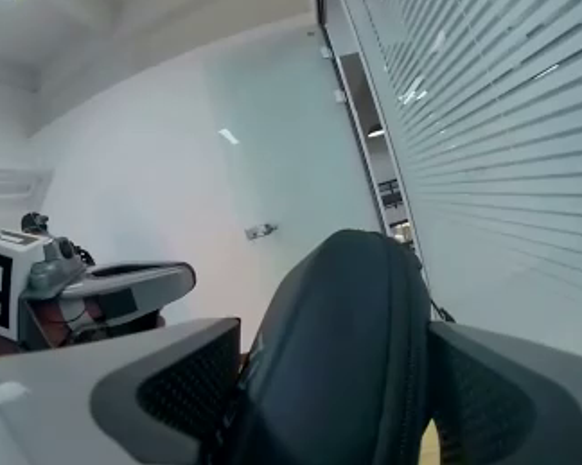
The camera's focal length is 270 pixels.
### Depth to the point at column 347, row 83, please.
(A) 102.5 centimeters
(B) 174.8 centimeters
B

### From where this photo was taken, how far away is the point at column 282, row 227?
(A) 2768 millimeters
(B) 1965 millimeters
B

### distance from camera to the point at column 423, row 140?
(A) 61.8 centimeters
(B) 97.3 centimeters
A

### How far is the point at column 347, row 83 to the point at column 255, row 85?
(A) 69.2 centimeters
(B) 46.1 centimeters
A

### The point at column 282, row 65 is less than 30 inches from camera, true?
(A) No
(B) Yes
A

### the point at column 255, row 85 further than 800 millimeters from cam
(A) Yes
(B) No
A

